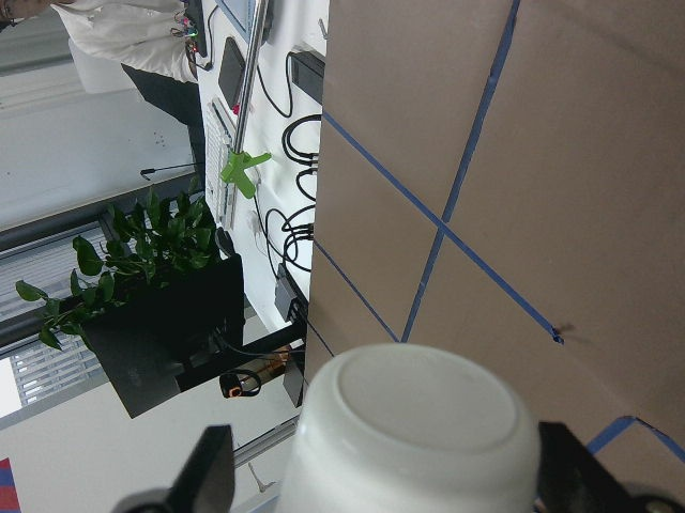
Which is further into the scene, the point at (x=199, y=350) or the point at (x=236, y=237)?
The point at (x=236, y=237).
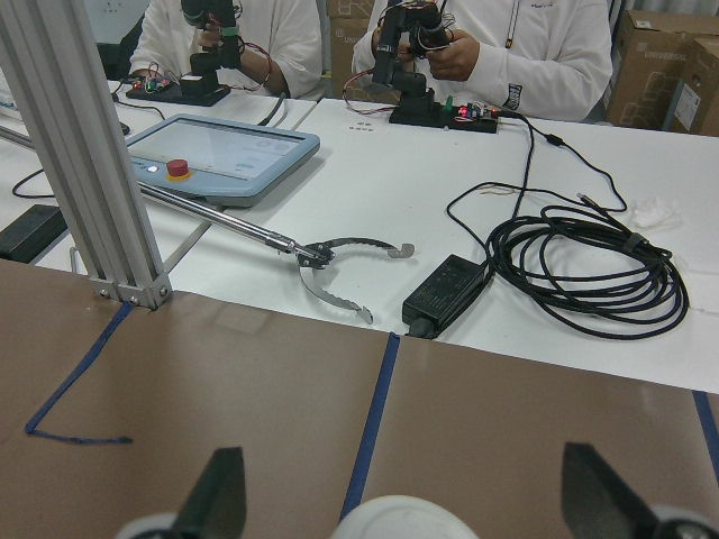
Which is further into the scene, the point at (x=560, y=148) or the point at (x=569, y=209)?
The point at (x=560, y=148).
